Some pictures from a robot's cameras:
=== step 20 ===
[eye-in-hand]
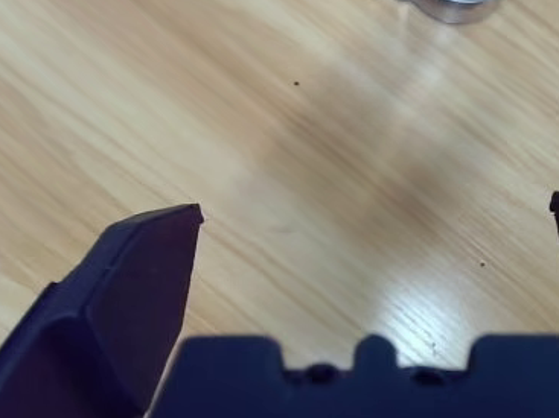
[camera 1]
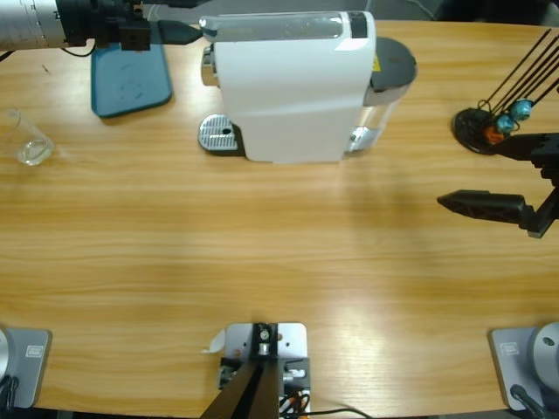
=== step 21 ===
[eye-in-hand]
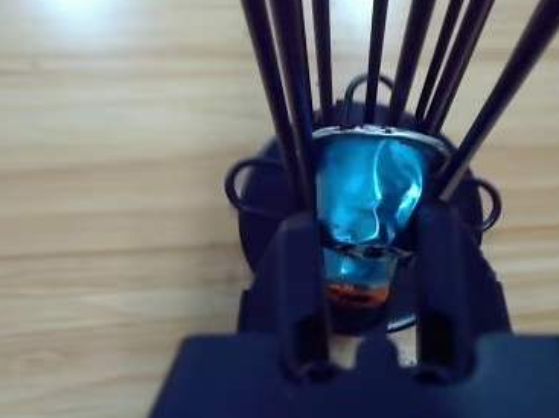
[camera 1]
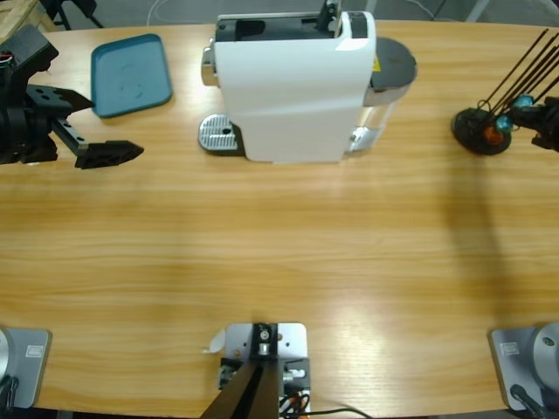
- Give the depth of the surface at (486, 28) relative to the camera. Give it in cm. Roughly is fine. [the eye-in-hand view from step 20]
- 27 cm
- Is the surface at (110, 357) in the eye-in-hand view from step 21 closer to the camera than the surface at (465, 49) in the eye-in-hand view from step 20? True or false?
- true
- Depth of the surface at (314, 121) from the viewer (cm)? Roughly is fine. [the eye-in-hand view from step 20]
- 28 cm
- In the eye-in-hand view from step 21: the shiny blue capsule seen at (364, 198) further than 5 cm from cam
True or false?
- true
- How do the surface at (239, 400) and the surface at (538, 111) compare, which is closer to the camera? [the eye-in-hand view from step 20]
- the surface at (239, 400)
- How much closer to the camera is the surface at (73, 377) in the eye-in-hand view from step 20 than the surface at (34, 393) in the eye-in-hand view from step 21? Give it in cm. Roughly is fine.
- 12 cm
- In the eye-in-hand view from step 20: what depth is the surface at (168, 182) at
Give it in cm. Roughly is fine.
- 30 cm
